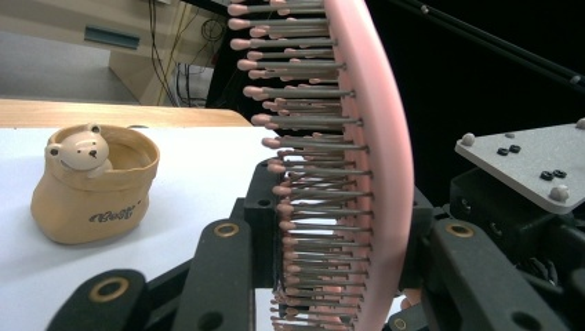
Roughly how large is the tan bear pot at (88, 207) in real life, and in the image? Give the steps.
Physical size: about 9.9 cm
Edges: (81, 241), (107, 126)
Size in pixels = sqrt((107 - 81)^2 + (241 - 126)^2) = 118 px
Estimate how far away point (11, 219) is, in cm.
23.8
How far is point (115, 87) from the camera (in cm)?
170.6
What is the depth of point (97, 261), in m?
0.242
